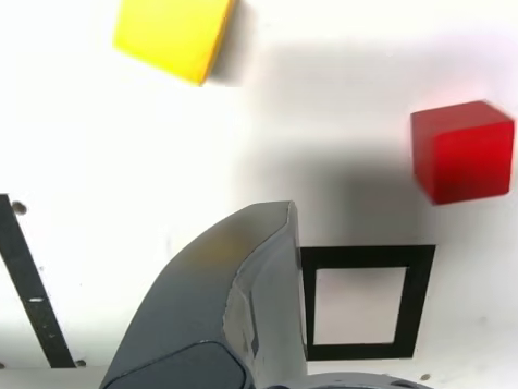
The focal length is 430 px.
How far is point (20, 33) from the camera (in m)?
0.210
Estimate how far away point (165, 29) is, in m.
0.176
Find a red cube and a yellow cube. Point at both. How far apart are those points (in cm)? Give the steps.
Red cube: at (463, 141), depth ≈ 20.5 cm
Yellow cube: at (170, 26), depth ≈ 17.5 cm
Difference in the image plane ≈ 13.9 cm
Depth difference = 20.5 − 17.5 = 3.0 cm
Distance = √(difference in the image plane² + depth difference²) = √(13.9² + 3.0²) = 14.2 cm
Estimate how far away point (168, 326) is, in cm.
8.0
